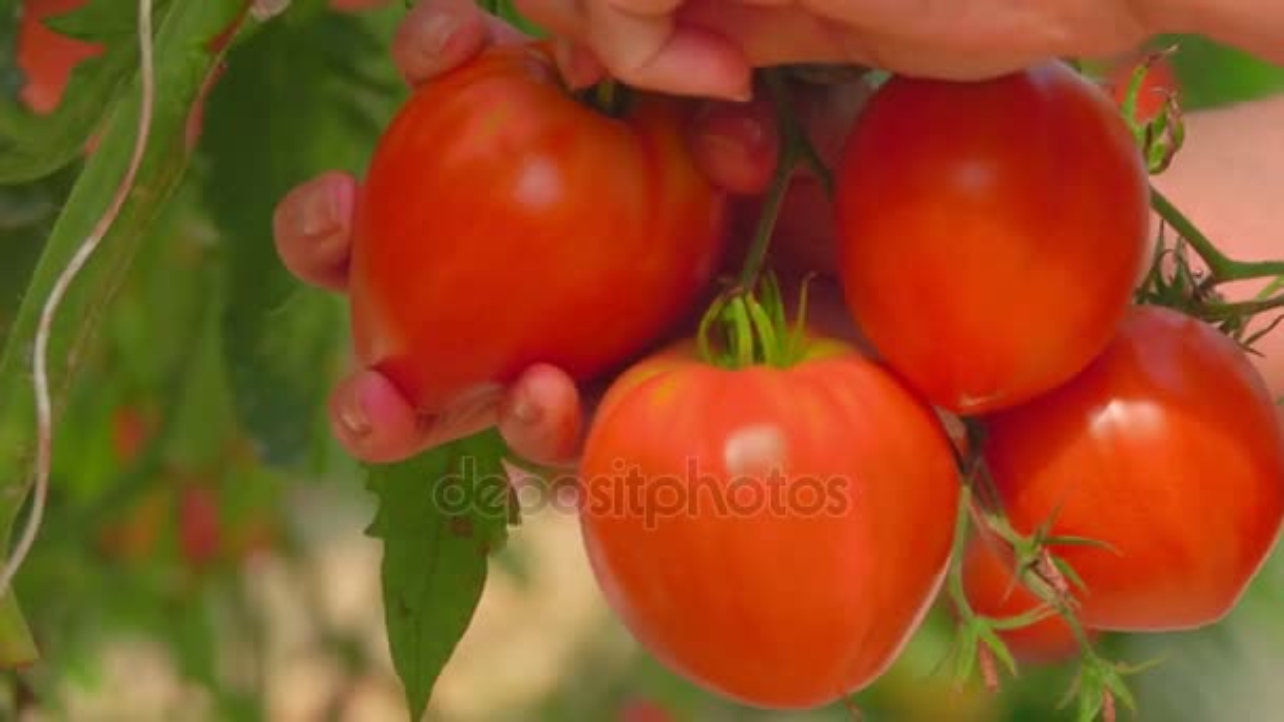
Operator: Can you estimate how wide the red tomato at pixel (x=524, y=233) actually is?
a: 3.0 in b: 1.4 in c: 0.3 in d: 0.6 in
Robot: a
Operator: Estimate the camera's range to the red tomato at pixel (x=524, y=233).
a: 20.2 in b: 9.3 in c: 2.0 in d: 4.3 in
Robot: a
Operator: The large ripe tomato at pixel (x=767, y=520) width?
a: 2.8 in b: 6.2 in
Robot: a
